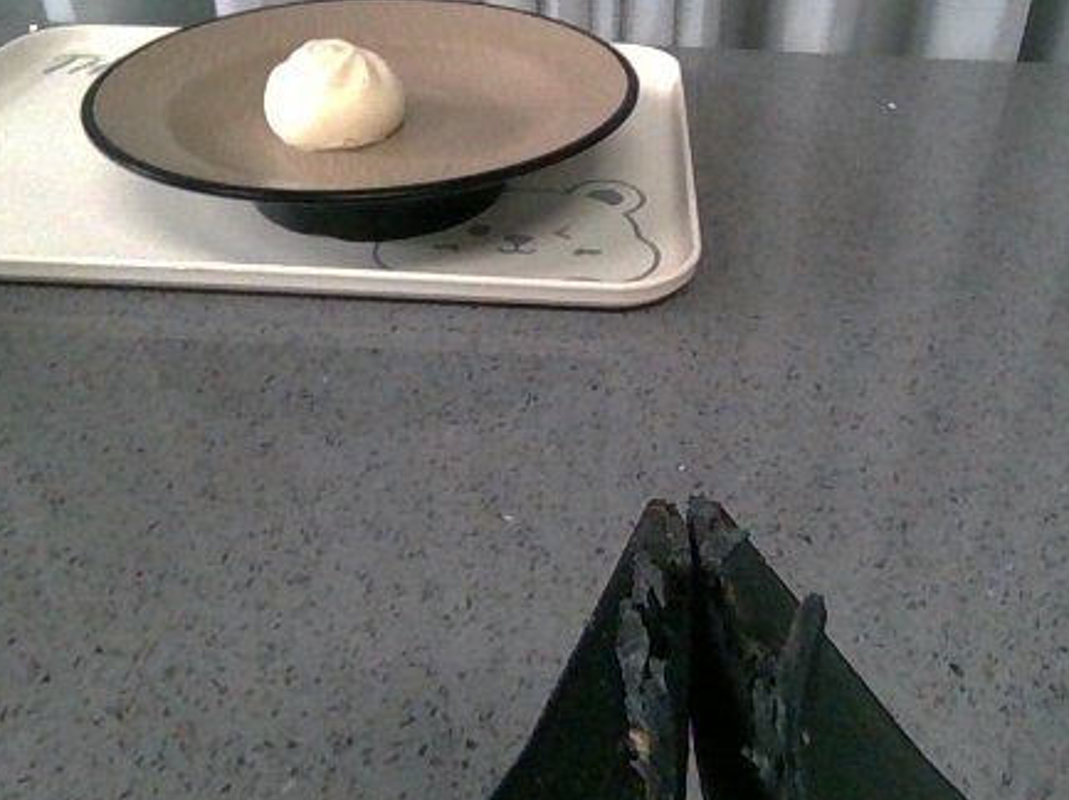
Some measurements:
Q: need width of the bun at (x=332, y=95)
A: 5.8 cm.
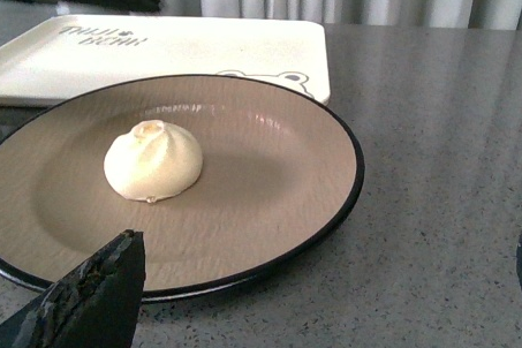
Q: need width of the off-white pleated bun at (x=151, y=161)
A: 5.8 cm.
